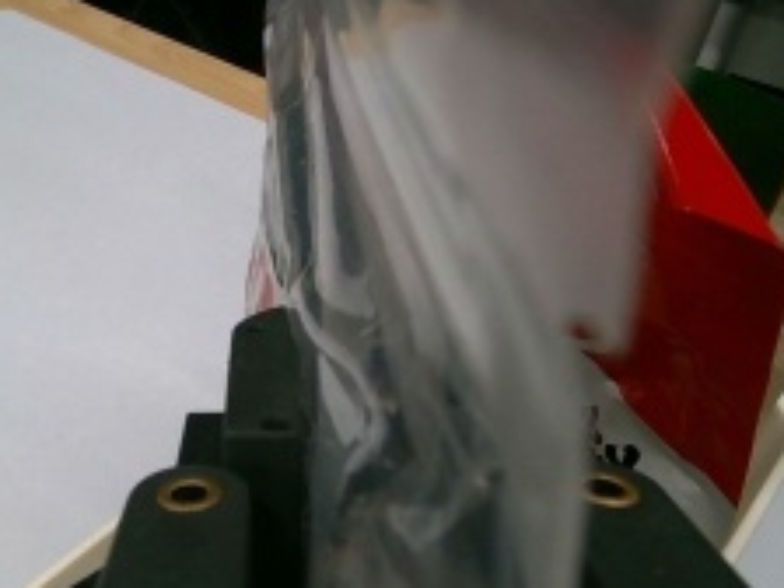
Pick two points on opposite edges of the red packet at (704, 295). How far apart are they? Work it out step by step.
Real size ~ 2.3 cm
Edge pixels: (645, 280), (780, 314)
Apparent size = sqrt((780 - 645)**2 + (314 - 280)**2) = 139 px
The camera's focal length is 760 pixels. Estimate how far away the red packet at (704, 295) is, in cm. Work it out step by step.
Distance from the camera = focal length * real size / apparent size = 760 * 2.3 / 139 = 12.6 cm
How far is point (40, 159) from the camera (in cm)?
47.9
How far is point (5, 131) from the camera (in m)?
0.503
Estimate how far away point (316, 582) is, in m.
0.088
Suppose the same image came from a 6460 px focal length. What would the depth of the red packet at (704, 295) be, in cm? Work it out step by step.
Distance from the camera = focal length * real size / apparent size = 6460 * 2.3 / 139 = 106.9 cm
